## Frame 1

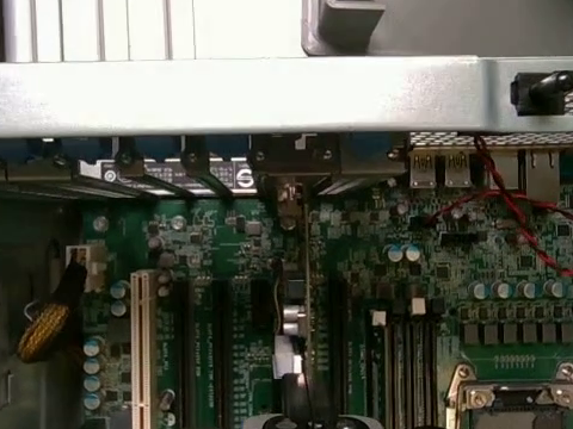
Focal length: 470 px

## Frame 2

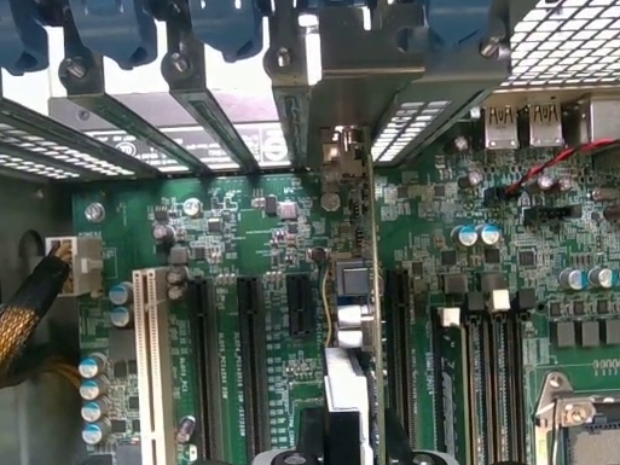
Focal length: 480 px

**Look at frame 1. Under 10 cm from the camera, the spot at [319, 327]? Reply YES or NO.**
NO

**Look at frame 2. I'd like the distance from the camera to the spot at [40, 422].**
18.1 cm

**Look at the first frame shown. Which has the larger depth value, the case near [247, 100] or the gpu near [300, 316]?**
the gpu

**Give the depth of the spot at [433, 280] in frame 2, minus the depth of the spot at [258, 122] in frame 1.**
10.1 cm

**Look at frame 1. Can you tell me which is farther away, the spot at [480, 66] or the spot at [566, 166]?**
the spot at [566, 166]

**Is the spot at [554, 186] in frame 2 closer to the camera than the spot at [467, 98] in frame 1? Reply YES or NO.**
NO

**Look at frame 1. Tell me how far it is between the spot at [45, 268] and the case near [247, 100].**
17.1 cm

